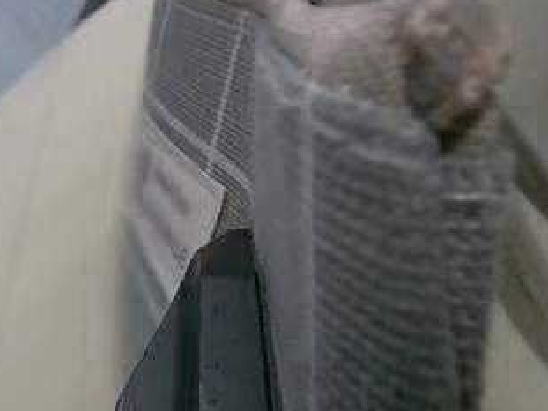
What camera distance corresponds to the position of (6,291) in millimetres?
355

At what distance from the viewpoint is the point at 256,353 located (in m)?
0.07

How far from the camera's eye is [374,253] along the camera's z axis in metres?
0.06

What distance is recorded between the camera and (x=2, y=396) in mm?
288

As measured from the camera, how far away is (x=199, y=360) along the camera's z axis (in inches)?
2.58

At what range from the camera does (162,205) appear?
139 millimetres

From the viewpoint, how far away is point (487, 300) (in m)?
0.06

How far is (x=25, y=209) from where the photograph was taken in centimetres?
41.7

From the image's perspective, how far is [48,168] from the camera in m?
0.44
